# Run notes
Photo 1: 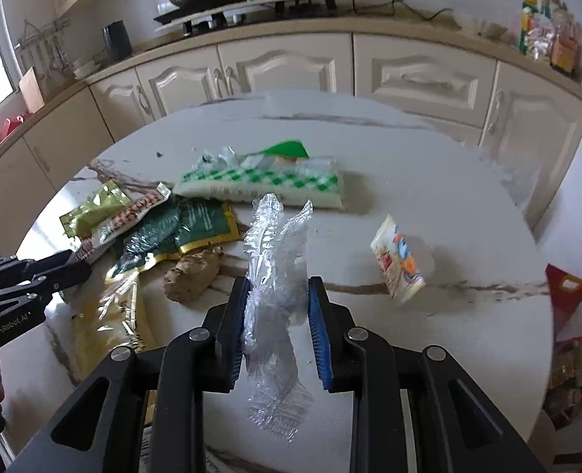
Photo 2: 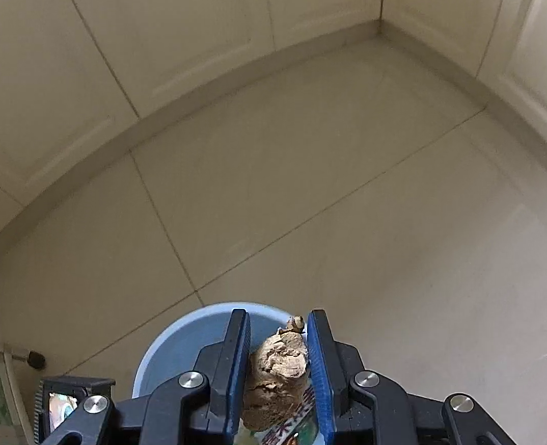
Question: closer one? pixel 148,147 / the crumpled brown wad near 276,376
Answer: the crumpled brown wad near 276,376

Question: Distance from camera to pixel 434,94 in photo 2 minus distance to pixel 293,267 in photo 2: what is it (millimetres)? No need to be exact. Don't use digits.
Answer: one hundred sixty-eight millimetres

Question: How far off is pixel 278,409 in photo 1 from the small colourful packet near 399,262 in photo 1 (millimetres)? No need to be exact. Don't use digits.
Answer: ninety-seven millimetres

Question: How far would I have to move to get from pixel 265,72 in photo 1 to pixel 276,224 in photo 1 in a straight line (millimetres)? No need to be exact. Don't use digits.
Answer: seven hundred nine millimetres

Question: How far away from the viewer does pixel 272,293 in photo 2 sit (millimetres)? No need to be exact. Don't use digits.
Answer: five hundred seventy-three millimetres

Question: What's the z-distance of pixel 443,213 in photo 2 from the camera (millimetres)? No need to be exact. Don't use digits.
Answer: five hundred ninety-six millimetres

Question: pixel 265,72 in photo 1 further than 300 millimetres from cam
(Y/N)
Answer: Y

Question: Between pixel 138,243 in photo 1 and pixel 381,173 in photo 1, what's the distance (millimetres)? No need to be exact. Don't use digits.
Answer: two hundred eight millimetres

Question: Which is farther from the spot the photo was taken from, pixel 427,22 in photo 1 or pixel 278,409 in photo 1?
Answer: pixel 427,22 in photo 1

